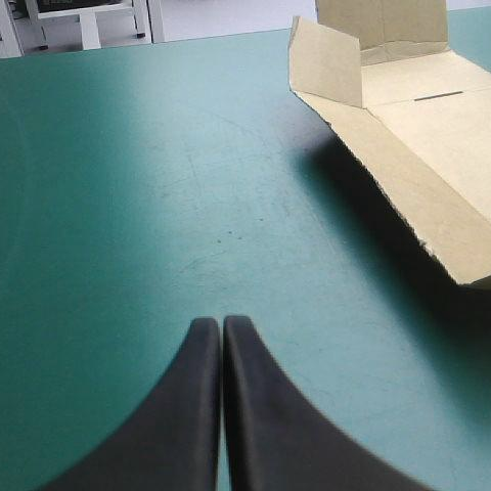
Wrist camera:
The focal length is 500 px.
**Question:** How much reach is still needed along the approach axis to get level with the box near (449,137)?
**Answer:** 14.5 inches

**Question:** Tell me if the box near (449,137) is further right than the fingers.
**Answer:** yes

